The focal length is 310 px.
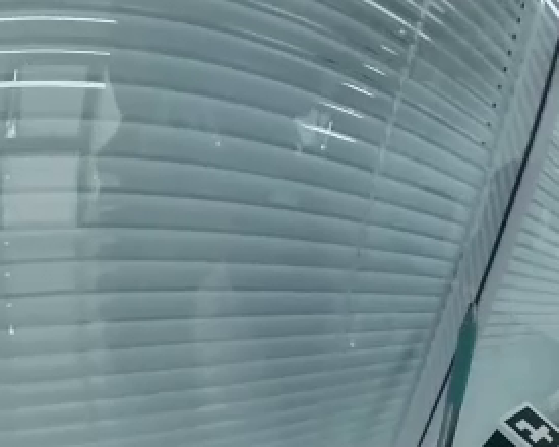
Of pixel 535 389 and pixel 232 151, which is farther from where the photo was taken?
pixel 535 389

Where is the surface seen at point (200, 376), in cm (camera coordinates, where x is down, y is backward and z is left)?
(13.1, -26.9, 8.0)

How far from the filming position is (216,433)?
11.19 inches

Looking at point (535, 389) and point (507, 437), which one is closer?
point (507, 437)

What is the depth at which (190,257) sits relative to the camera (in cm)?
25.0

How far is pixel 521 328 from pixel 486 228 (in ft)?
0.833

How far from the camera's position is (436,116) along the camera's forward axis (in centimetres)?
28.6

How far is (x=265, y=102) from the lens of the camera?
244 millimetres

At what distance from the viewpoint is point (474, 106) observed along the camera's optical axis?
11.65 inches

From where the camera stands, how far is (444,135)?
0.963ft

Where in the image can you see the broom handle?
(462, 372)

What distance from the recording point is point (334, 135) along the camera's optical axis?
0.870ft

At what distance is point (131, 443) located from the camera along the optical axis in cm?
25.7

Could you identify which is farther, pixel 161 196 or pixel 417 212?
pixel 417 212

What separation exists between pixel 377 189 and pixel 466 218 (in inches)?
5.19

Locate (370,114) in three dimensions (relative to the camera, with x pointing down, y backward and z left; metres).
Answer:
(-0.096, -0.269, -0.072)

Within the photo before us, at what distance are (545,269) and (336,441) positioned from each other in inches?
18.07

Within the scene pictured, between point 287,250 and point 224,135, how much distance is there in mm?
103
